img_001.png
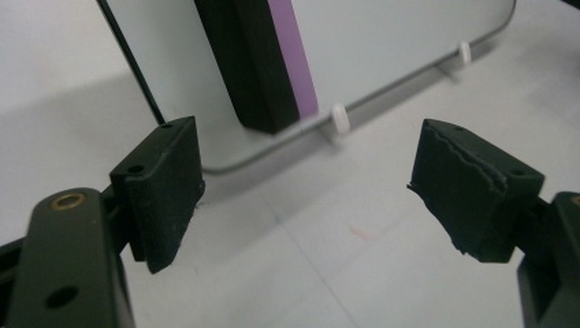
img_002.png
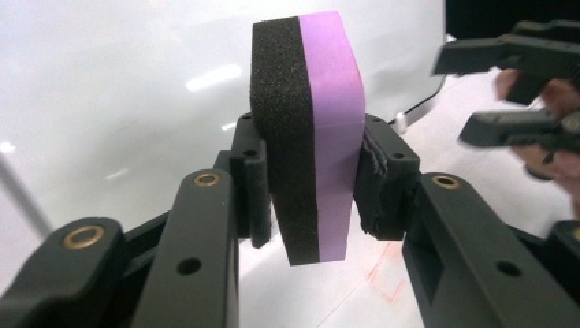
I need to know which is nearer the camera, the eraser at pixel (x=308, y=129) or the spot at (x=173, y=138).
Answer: the eraser at pixel (x=308, y=129)
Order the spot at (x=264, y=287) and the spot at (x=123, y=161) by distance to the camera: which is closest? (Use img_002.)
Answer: the spot at (x=123, y=161)
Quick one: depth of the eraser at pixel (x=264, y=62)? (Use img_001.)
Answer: 13.6 centimetres
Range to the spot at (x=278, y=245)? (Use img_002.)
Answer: 22.9 centimetres
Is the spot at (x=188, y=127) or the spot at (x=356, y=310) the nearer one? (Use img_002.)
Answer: the spot at (x=188, y=127)
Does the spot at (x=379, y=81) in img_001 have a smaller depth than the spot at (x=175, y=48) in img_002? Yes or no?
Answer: no
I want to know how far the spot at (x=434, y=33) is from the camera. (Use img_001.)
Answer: 26.5 centimetres
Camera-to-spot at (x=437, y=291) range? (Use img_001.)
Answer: 19.2 centimetres
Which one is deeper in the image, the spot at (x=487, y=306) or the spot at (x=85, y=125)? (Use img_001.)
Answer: the spot at (x=85, y=125)
